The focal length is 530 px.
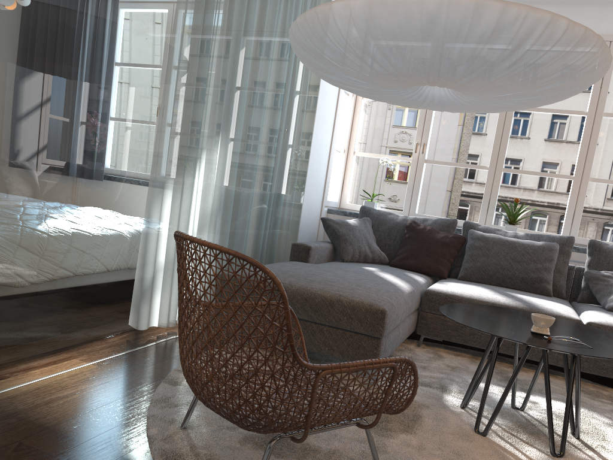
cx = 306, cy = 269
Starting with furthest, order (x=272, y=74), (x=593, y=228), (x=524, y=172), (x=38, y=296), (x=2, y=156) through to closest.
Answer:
(x=593, y=228), (x=524, y=172), (x=272, y=74), (x=38, y=296), (x=2, y=156)

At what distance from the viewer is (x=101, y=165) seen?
222cm

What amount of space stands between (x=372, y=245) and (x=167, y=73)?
218 cm

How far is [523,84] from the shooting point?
2.20m

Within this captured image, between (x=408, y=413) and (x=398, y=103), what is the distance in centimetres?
162

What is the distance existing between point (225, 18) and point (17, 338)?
1.94m

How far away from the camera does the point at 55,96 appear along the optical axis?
76.9 inches

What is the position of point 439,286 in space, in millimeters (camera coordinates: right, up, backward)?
(902, -109, -3586)

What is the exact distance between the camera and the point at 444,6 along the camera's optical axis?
185 cm

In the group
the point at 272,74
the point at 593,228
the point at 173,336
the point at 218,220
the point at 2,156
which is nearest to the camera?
the point at 2,156

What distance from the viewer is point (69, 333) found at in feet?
7.33

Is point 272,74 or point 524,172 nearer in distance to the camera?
point 272,74

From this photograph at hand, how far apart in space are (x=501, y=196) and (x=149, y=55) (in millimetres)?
58902

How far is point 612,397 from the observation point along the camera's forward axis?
3.03 metres

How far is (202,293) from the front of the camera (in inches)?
124

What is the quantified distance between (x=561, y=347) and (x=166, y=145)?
1.96 meters

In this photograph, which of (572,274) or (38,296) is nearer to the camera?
(38,296)

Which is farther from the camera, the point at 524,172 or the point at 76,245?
the point at 524,172

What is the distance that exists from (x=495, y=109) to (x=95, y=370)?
2286 millimetres

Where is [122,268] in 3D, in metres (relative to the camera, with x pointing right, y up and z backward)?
(-0.86, 0.01, -2.46)

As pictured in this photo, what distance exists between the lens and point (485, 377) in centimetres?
305

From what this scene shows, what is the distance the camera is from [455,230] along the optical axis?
14.0ft

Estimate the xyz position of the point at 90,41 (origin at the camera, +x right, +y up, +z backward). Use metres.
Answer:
(-0.84, 0.88, -2.05)
